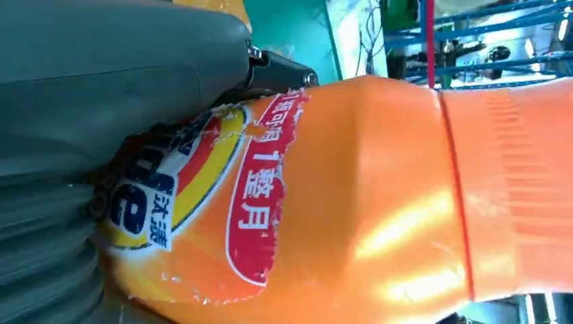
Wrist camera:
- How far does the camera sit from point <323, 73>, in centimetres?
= 65.8
